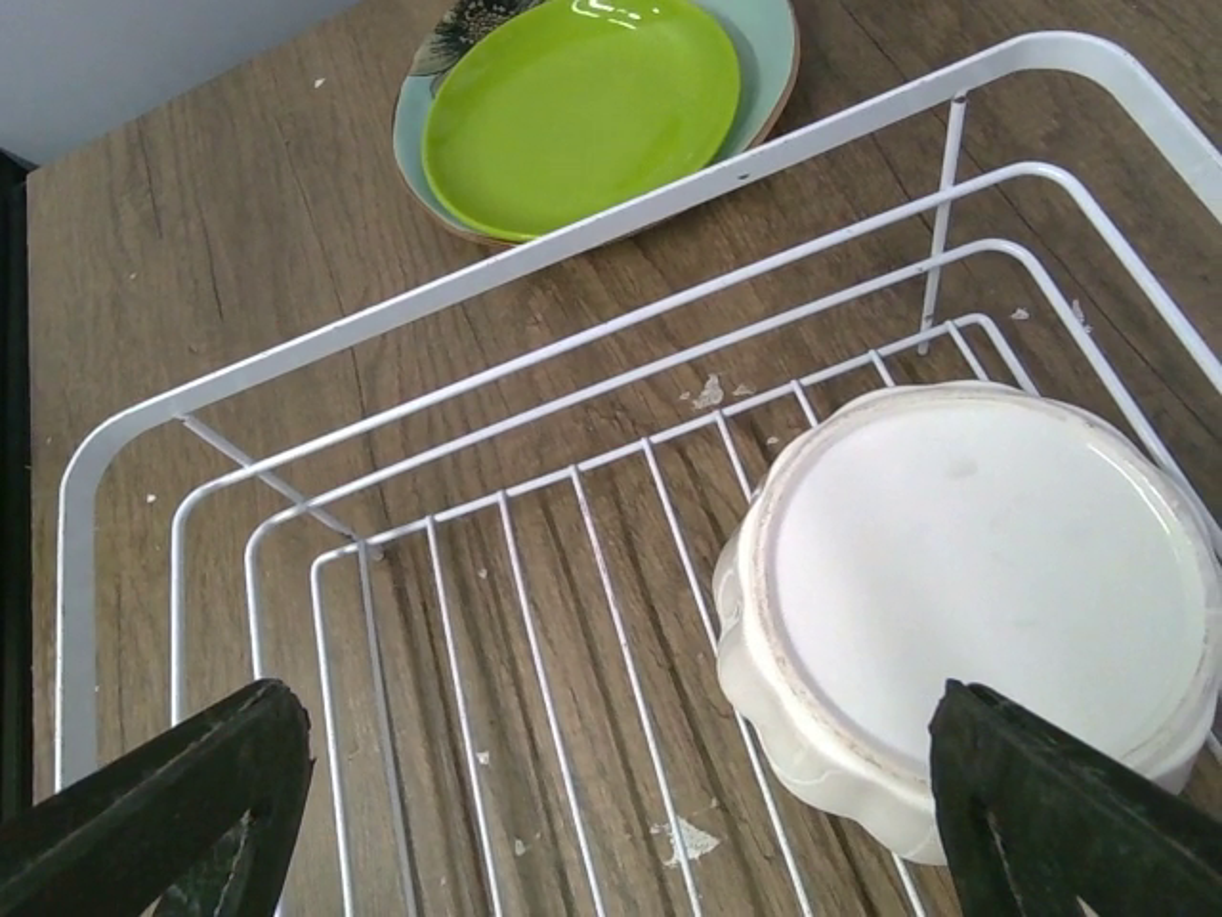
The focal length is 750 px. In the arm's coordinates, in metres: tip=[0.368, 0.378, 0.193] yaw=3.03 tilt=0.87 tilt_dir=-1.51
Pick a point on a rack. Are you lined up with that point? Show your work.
Rack: pixel (678, 835)
Going straight down, the gripper lands at: (723, 765)
Offset right in the image ≈ -0.015 m
Offset up in the image ≈ -0.021 m
Image right, in the arm's axes = (cos(yaw), sin(yaw)) = (cos(3.03), sin(3.03)) = (-0.994, 0.111)
Image up, in the arm's axes = (-sin(yaw), cos(yaw)) = (-0.111, -0.994)
Move = offset right * image right + offset up * image up = -0.015 * (-0.994, 0.111) + (-0.021) * (-0.111, -0.994) = (0.017, 0.019) m
New position = tip + move = (0.368, 0.378) + (0.017, 0.019) = (0.385, 0.397) m
Length of the move = sqrt(0.017^2 + 0.019^2) = 0.025 m
Lined up (within 0.02 m)? 0.025 >= 0.02, so no
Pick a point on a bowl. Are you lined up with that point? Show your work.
Bowl: pixel (974, 574)
Going straight down, the gripper lands at: (723, 765)
Offset right in the image ≈ 0.073 m
Offset up in the image ≈ 0.044 m
Image right, in the arm's axes = (cos(yaw), sin(yaw)) = (cos(3.03), sin(3.03)) = (-0.994, 0.111)
Image up, in the arm's axes = (-sin(yaw), cos(yaw)) = (-0.111, -0.994)
Move = offset right * image right + offset up * image up = 0.073 * (-0.994, 0.111) + 0.044 * (-0.111, -0.994) = (-0.077, -0.036) m
New position = tip + move = (0.368, 0.378) + (-0.077, -0.036) = (0.291, 0.342) m
Length of the move = sqrt((-0.077)^2 + (-0.036)^2) = 0.085 m
Lined up (within 0.02 m)? 0.085 >= 0.02, so no
